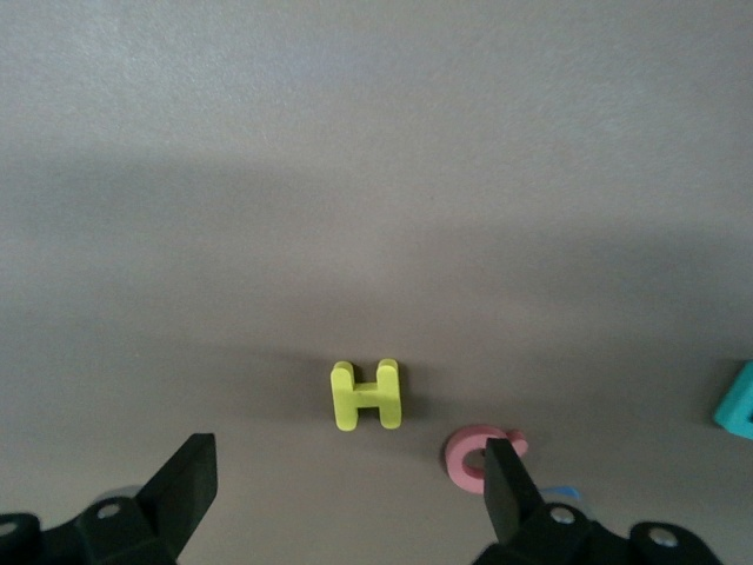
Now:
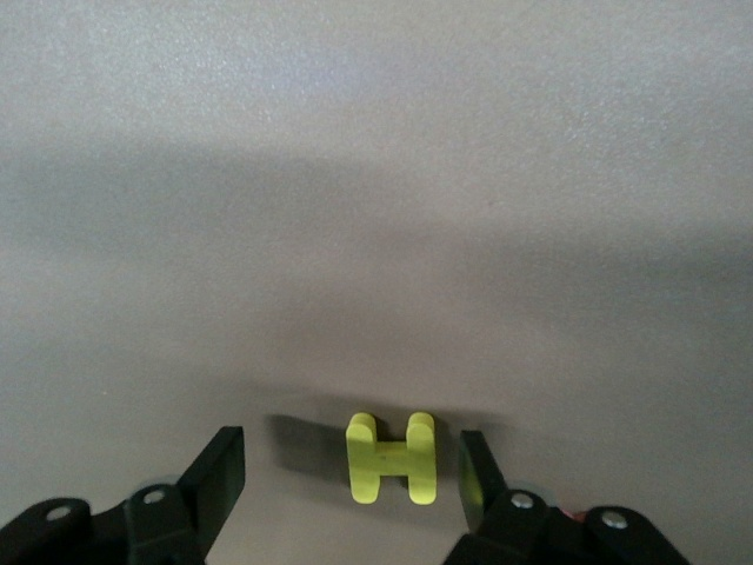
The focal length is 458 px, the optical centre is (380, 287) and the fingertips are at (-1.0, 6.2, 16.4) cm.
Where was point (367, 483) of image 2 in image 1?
[348, 414]
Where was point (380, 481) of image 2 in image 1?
[358, 412]
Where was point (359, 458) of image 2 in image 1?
[341, 396]
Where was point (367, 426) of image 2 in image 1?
[347, 372]
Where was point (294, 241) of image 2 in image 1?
[286, 230]
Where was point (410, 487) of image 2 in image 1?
[380, 416]
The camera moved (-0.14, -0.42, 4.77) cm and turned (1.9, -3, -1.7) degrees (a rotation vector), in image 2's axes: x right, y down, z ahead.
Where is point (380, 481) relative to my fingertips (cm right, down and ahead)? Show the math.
Match in image 1: (358, 412)
Lens distortion: small
With the camera's turn undone = (358, 412) rotated by (-1.9, 3, 1.7) degrees = (378, 428)
Parallax in y = 428 − 481 = -53 px
Pixels from centre = 428 − 287 = 141 px
Depth = (focal length × move down − pixels from centre × move ahead) / parallax = (458 × (-0.42) − 141 × 4.77) / (-53) = (-192.36 − 672.57) / (-53) = -864.93 / (-53) = 16.3 cm
Right of the camera = (x − centre x) × depth / focal length = (380 − 380) × 16.3 / 458 = 0.0 cm
Down from the camera = (y − centre y) × depth / focal length = (481 − 287) × 16.3 / 458 = 6.9 cm
From the fingertips = (right, down, depth) − fingertips = (0.0, 6.9, 16.3) − (-1.0, 6.2, 16.4) = (1.0, 0.7, -0.1) cm
Is that point where the fingertips would close? yes
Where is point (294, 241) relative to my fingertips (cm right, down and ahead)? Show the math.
Match in image 1: (286, 230)
Lens distortion: small
With the camera's turn undone = (286, 230) rotated by (-1.9, 3, 1.7) degrees = (313, 243)
Parallax in x = 313 − 294 = 19 px
Pixels from centre = 313 − 380 = -67 px
Depth = (focal length × move right − pixels from centre × move ahead) / parallax = (458 × (-0.14) − (-67) × 4.77) / 19 = (-64.12 − (-319.59)) / 19 = 255.47 / 19 = 13.4 cm
Right of the camera = (x − centre x) × depth / focal length = (294 − 380) × 13.4 / 458 = -2.5 cm
Down from the camera = (y − centre y) × depth / focal length = (241 − 287) × 13.4 / 458 = -1.3 cm
From the fingertips = (right, down, depth) − fingertips = (-2.5, -1.3, 13.4) − (-1.0, 6.2, 16.4) = (-1.5, -7.5, -3.0) cm
Is that point where the fingertips would close? no
